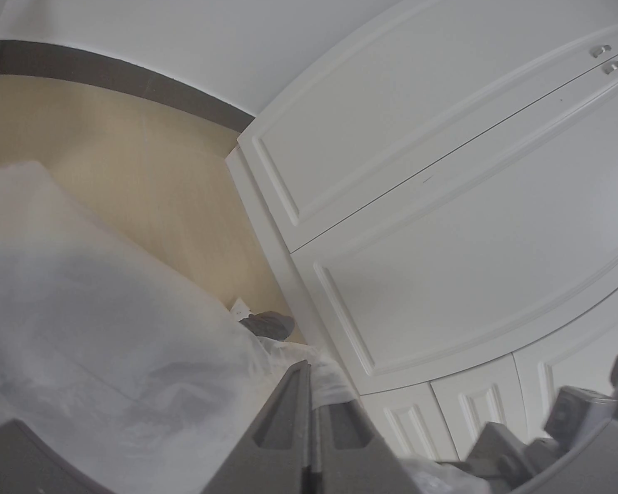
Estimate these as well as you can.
The distance between the lens and the spot at pixel (343, 240) is 46 cm.
The distance from the camera to the spot at pixel (138, 204) is 36 cm.
The z-distance from the camera to the spot at pixel (349, 132) is 44 cm.
The spot at pixel (496, 277) is at a depth of 31 cm.
